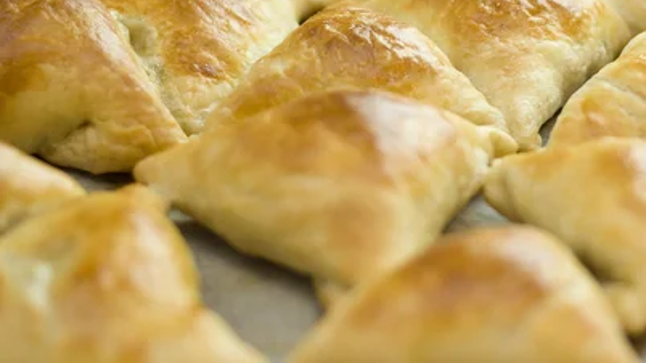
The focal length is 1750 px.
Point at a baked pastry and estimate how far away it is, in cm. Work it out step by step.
Pixel: (347, 177)
Edge pixels: (139, 180), (515, 148)
Apparent size = √((515 − 139)² + (180 − 148)²) = 377 px
Real size ≈ 10.0 cm
Depth = focal length × real size / apparent size = 1750 × 10.0 / 377 = 46.4 cm
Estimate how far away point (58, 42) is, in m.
0.512
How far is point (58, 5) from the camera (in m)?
0.523
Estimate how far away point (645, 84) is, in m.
0.500
